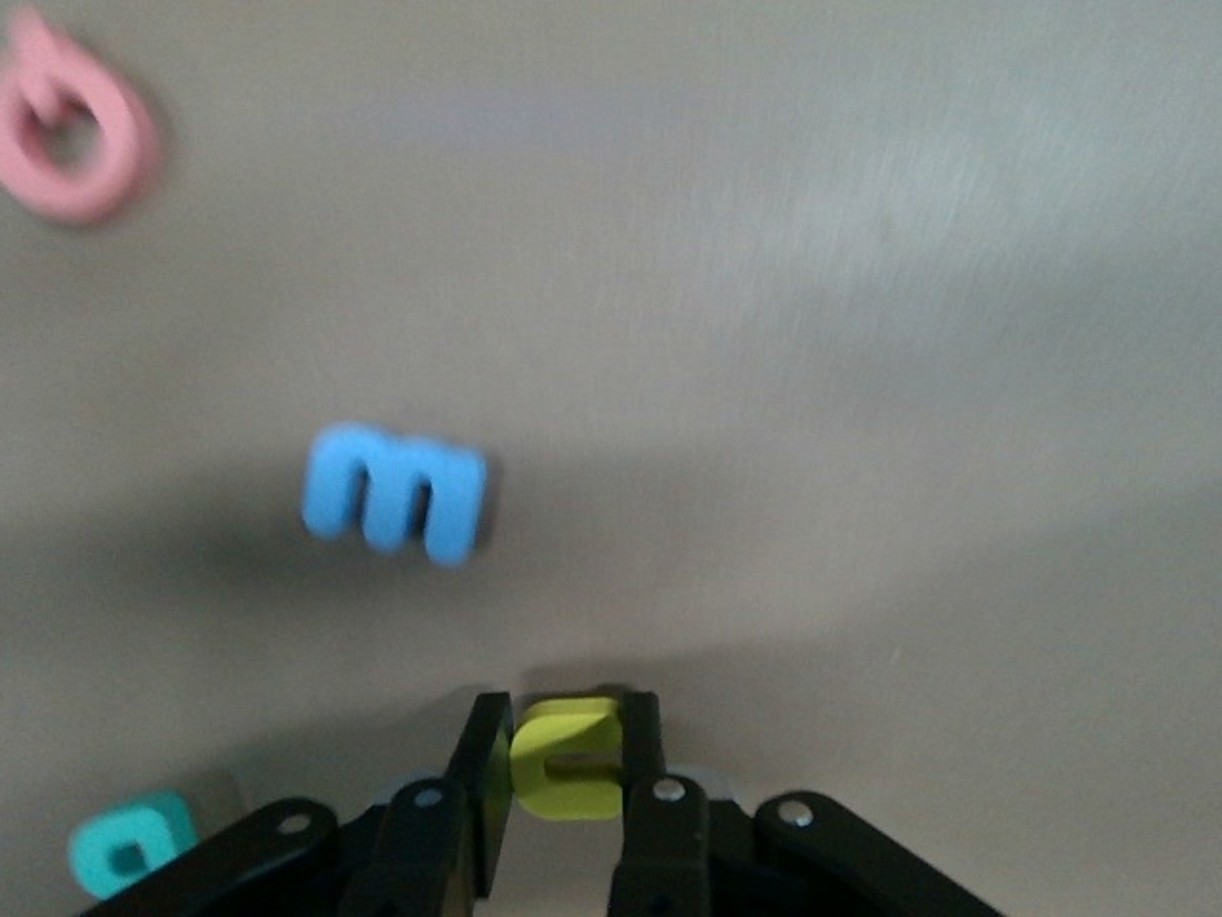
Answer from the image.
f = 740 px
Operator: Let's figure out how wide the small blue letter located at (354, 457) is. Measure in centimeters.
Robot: About 2.5cm.
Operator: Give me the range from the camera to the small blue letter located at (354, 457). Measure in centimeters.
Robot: About 16.0cm.
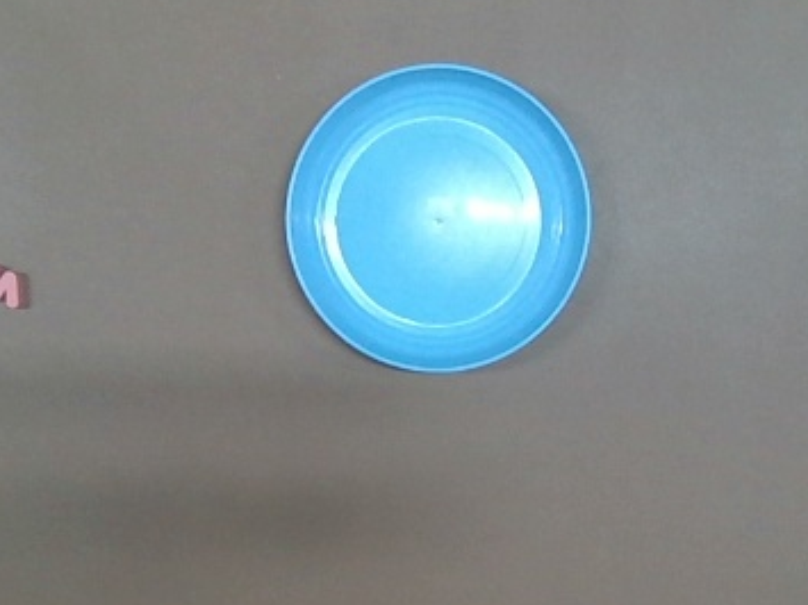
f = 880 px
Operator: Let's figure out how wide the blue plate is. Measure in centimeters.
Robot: About 19.6cm.
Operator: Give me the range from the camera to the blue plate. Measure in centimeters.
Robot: About 58.4cm.
